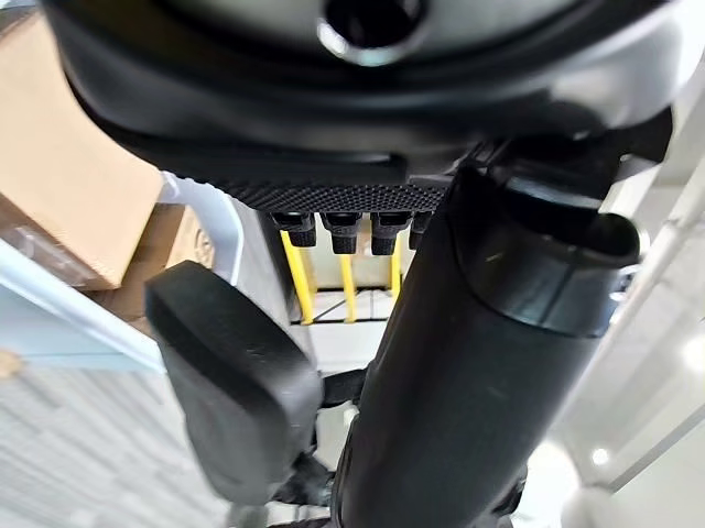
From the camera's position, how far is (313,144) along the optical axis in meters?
0.06

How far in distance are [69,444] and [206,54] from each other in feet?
4.14

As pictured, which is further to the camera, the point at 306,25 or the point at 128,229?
the point at 128,229

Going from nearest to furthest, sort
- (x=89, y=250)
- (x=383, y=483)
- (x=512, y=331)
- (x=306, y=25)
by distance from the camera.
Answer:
1. (x=306, y=25)
2. (x=512, y=331)
3. (x=383, y=483)
4. (x=89, y=250)

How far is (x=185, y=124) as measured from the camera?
0.05m

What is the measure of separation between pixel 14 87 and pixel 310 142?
1.873ft

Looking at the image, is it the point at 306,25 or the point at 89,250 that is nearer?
the point at 306,25

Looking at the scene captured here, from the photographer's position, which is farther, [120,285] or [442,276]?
[120,285]

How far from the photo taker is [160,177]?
661 mm

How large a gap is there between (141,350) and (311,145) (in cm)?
58.0

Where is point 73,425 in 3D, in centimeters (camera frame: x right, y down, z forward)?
(-81.6, 41.2, 91.1)

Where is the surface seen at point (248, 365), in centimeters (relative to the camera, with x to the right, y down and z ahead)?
(-7.4, 5.5, 20.6)

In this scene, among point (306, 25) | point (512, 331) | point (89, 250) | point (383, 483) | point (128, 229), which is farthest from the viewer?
point (128, 229)

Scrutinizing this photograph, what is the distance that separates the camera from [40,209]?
43.3 cm

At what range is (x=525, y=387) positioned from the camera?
7.0 centimetres

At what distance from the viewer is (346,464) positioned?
4.24 inches

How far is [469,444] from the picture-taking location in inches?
3.12

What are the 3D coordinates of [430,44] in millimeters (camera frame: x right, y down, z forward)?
(8, -31, 44)

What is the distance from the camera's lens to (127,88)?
4.9 centimetres

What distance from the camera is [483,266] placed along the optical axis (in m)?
0.06

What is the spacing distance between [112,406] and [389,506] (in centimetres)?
129.5

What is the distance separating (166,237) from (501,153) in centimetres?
72.1

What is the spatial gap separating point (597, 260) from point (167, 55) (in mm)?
74
